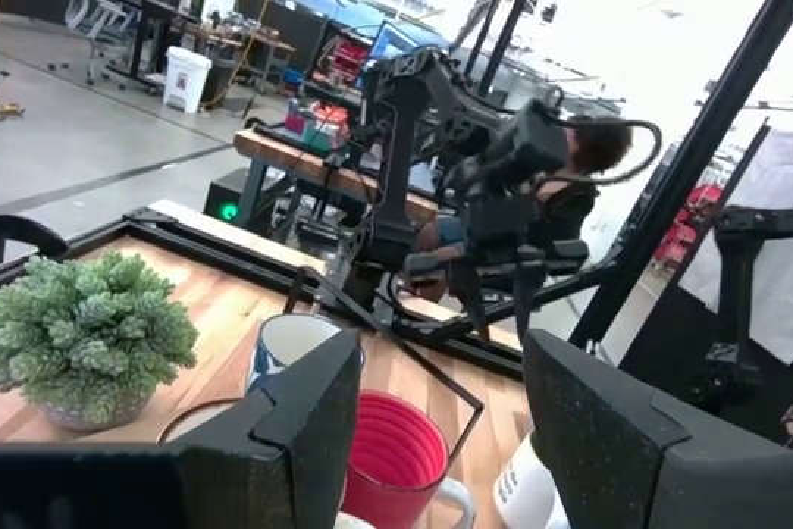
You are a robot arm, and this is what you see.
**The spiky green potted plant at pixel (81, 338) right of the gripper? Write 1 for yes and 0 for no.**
0

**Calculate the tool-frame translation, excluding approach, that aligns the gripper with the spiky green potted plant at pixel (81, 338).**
left by 0.246 m / down by 0.110 m

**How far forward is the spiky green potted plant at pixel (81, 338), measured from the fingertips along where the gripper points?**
0.207 m

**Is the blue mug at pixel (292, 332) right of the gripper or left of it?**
left

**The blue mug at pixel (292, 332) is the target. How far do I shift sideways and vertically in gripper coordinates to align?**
left by 0.102 m / down by 0.124 m

